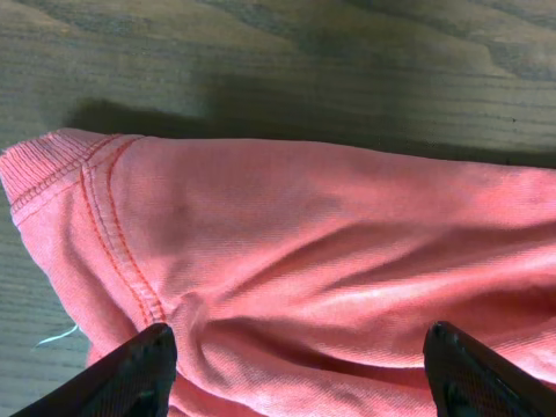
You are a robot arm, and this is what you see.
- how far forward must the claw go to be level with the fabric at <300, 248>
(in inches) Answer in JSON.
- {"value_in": 2.1}
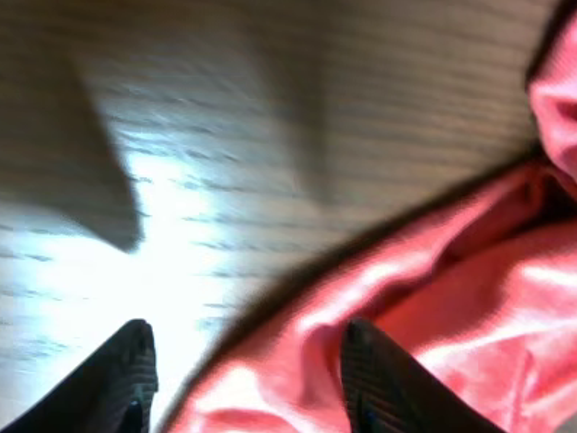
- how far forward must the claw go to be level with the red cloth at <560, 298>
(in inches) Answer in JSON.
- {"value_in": 1.1}
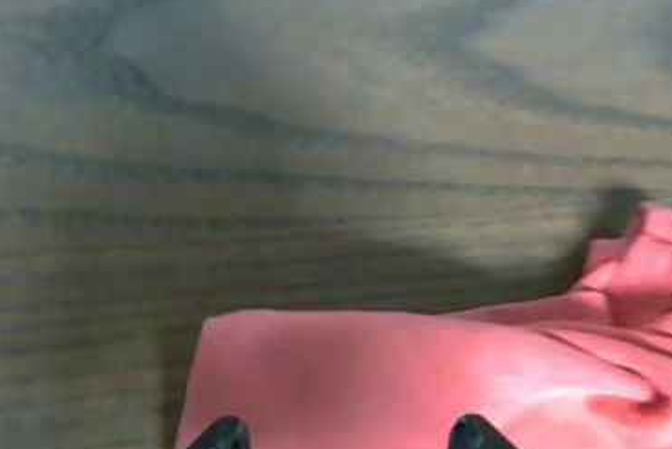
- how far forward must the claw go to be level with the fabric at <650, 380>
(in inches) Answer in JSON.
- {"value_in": 2.2}
